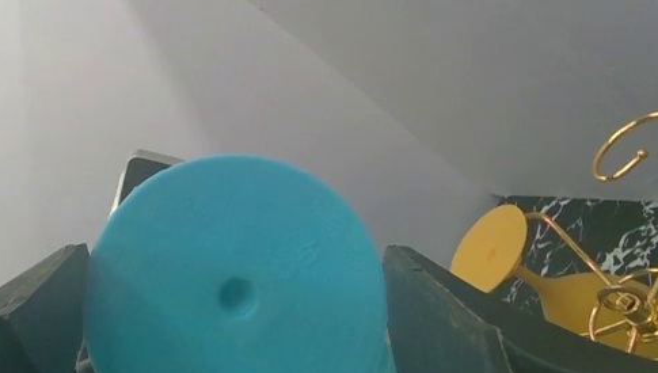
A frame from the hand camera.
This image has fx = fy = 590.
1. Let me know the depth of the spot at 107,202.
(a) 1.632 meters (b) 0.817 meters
b
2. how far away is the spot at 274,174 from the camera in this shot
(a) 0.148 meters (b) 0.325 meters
a
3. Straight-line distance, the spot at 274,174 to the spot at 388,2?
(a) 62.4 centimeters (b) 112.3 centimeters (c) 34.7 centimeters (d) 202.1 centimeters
a
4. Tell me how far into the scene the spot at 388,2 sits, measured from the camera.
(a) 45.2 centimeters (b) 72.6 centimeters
b
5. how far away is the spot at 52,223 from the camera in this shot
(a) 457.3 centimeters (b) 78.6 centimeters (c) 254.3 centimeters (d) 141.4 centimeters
b
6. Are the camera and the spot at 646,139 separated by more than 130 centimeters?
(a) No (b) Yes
a
